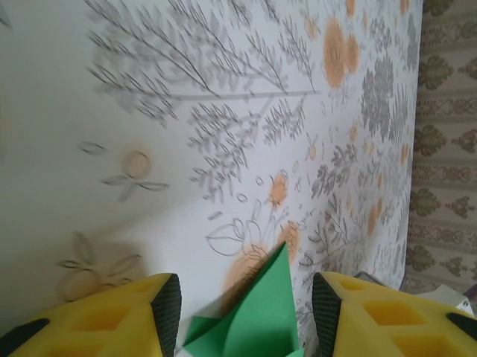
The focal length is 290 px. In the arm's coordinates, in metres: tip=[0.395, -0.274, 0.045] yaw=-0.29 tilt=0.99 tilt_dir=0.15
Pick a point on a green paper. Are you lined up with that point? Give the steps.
Green paper: at (258, 329)
Spot straight below the gripper: (186, 266)
Gap right in the image: about 0.039 m
Gap up in the image: about -0.045 m
Image right, in the arm's axes = (cos(yaw), sin(yaw)) = (cos(-0.29), sin(-0.29)) = (0.958, -0.286)
Image up, in the arm's axes = (-sin(yaw), cos(yaw)) = (0.286, 0.958)
Move = gap right * image right + gap up * image up = 0.039 * (0.958, -0.286) + (-0.045) * (0.286, 0.958) = (0.024, -0.054) m
New position = tip + move = (0.395, -0.274) + (0.024, -0.054) = (0.419, -0.328) m
Distance to move = sqrt(0.024^2 + (-0.054)^2) = 0.059 m
Lined up (within 0.02 m)? 0.059 >= 0.02, so no
